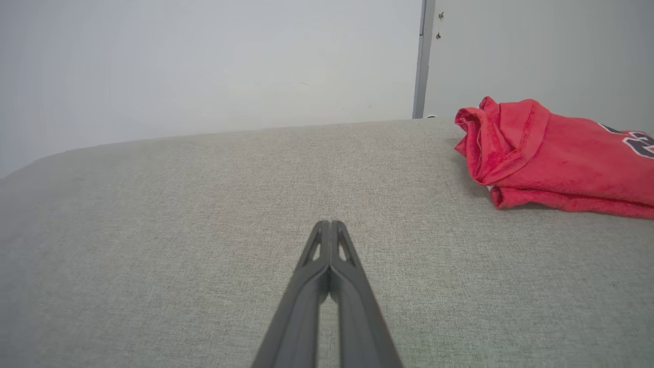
I need to know which is nearer the camera, the surface at [78, 233] or the surface at [496, 314].
the surface at [496, 314]
The surface at [493, 62] vs the surface at [516, 167], which is nearer the lens?
the surface at [516, 167]
Length of the straight line joining the surface at [234, 164] and the surface at [496, 314]? Answer in centimetres.
29.5 centimetres
Quick one: depth of the surface at [234, 164]? Answer in centimetres.
31.2 centimetres
From this vantage point, how far off is the surface at [51, 70]? Answer in centimetres.
60.2 centimetres
How far off is the surface at [215, 114] from whoever took this picture? Answer in centimetres.
64.4 centimetres
Q: distance between the surface at [493, 62] and the surface at [516, 167]? Answer in centimetres.
51.6 centimetres
Give me the direct distance from the surface at [51, 70] to the surface at [215, 114]. Answer in centimetres.
43.5 centimetres
